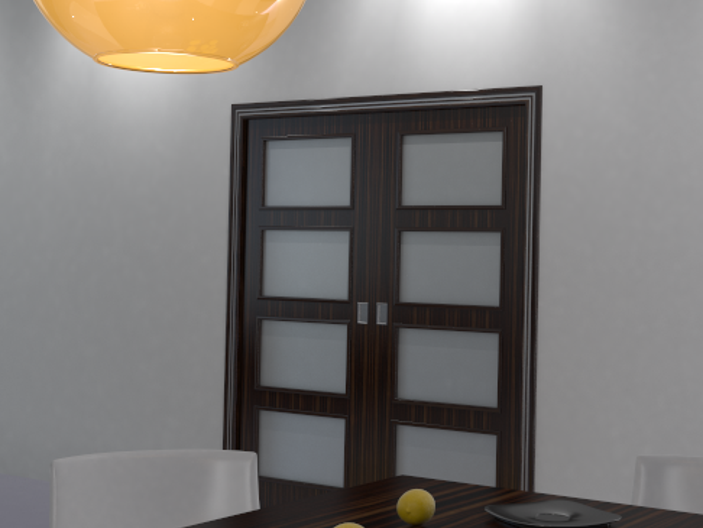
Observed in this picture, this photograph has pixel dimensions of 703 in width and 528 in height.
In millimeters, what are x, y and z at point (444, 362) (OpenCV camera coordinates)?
(427, 448, 5862)

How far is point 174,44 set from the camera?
146cm

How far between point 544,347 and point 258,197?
1.76 m

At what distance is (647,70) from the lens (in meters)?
5.26

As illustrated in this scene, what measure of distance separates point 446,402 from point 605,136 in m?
1.42

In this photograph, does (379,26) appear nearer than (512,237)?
No

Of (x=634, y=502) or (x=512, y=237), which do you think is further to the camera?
(x=512, y=237)

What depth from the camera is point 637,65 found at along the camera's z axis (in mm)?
5289

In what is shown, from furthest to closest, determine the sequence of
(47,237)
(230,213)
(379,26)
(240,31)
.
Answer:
(47,237) → (230,213) → (379,26) → (240,31)

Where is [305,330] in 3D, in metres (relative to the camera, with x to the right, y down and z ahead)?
(-0.22, 0.33, 6.32)

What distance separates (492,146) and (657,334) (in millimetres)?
1139

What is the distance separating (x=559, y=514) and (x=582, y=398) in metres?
2.90

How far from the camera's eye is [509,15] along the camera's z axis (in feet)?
18.5

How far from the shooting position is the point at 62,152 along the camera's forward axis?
7.27m

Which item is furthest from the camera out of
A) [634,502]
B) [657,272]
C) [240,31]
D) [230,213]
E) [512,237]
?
[230,213]

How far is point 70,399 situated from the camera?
721 cm

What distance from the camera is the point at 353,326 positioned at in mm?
6134

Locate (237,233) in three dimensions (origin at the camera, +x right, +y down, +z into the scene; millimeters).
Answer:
(-573, -155, 6512)

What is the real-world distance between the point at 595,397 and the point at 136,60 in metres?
4.05

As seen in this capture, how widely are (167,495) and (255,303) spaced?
10.8 feet

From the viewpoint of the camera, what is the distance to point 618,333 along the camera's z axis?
5334mm

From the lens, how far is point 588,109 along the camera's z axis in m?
5.42

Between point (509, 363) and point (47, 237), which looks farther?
point (47, 237)
